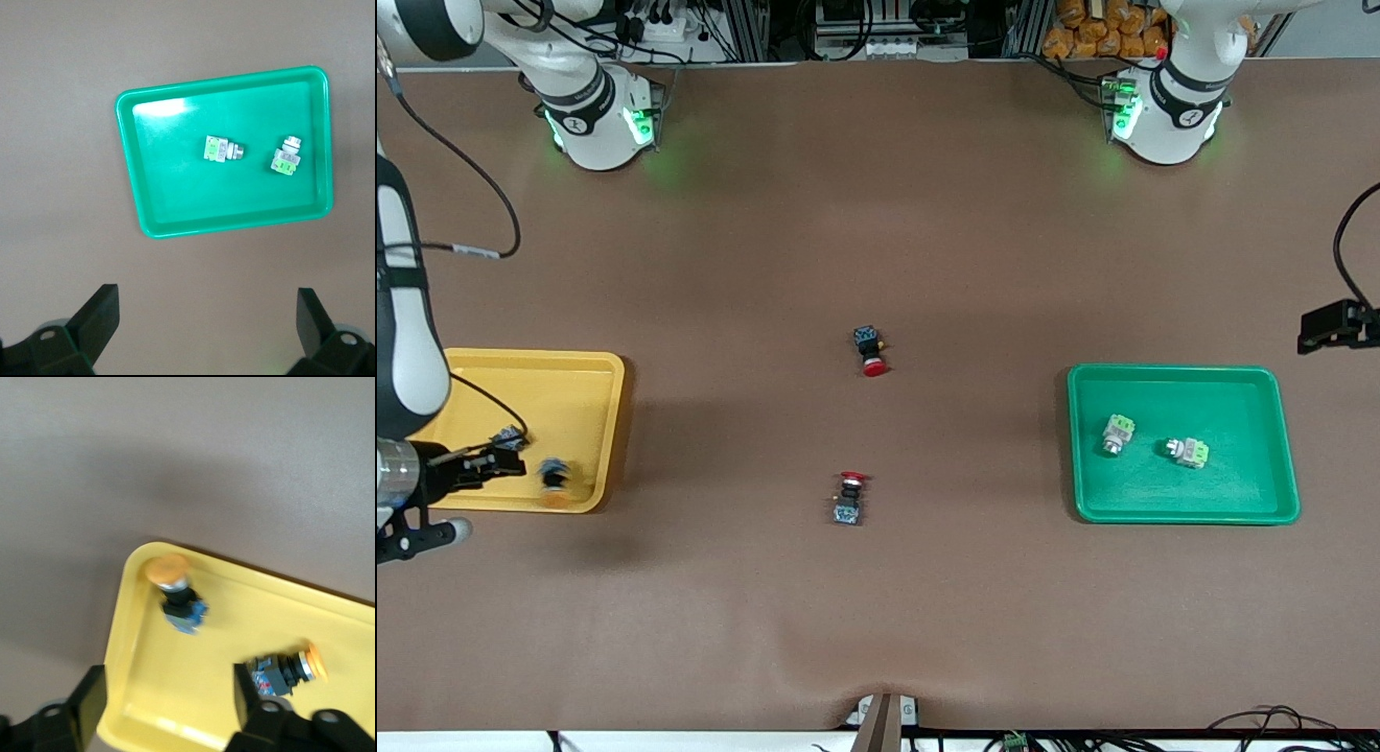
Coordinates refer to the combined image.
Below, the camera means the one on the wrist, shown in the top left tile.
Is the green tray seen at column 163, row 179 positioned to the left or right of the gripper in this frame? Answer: left
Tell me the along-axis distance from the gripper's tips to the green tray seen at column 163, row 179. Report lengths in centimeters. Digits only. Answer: 37.0
